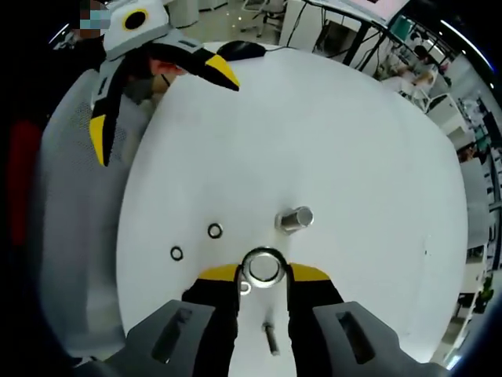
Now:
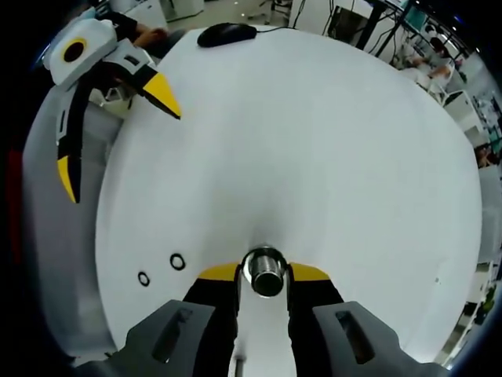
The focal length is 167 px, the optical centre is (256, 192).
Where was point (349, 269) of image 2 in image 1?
[348, 231]
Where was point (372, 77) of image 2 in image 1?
[356, 90]
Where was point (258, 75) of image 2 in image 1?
[269, 90]
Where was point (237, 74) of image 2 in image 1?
[253, 88]
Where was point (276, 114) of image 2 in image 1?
[286, 120]
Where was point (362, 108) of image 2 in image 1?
[348, 116]
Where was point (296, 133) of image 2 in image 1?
[300, 134]
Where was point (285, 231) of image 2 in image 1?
[299, 201]
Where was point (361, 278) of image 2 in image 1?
[358, 240]
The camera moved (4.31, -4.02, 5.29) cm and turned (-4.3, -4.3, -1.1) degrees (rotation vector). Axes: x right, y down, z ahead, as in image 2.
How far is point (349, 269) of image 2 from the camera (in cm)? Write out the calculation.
In image 1: (348, 231)
Lens distortion: too large to triangulate
Depth by eye ~ 14.6 cm
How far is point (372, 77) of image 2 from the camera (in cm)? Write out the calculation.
In image 1: (356, 90)
Lens distortion: too large to triangulate
Depth by eye ~ 20.0 cm
